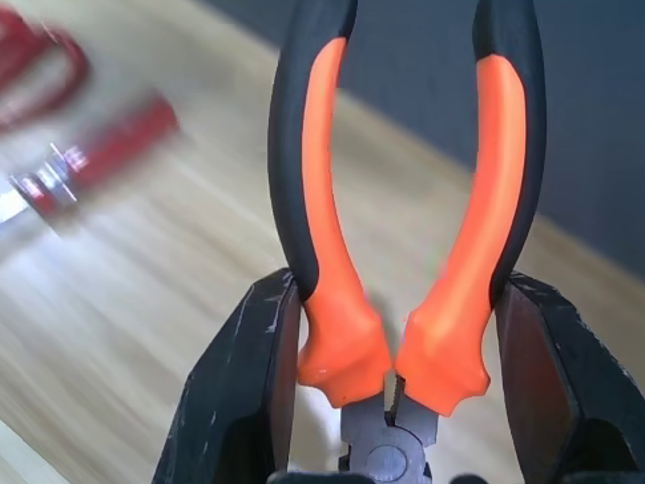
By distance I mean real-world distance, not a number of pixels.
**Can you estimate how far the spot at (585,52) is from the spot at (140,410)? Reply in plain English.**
They're about 23.5cm apart.

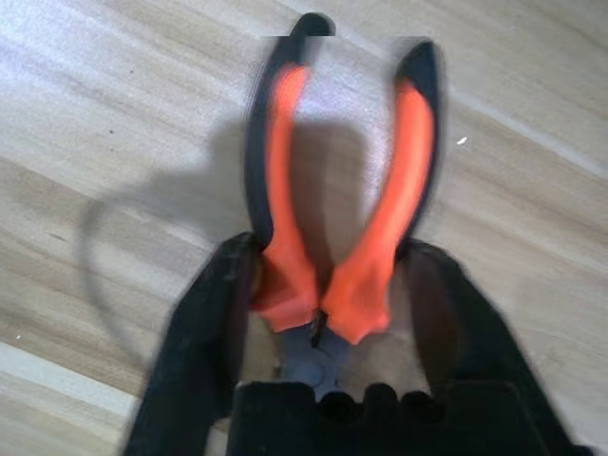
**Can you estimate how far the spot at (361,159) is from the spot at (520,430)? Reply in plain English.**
They're about 8.6cm apart.

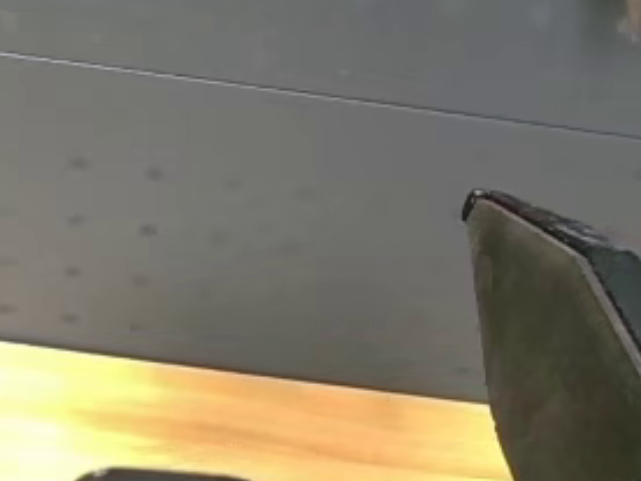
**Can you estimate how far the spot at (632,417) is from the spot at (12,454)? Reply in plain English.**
They're about 24.7cm apart.

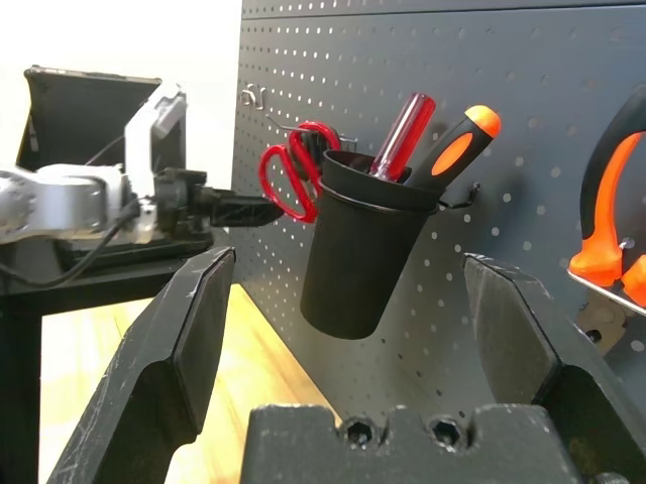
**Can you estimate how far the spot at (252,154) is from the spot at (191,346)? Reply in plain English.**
They're about 54.6cm apart.

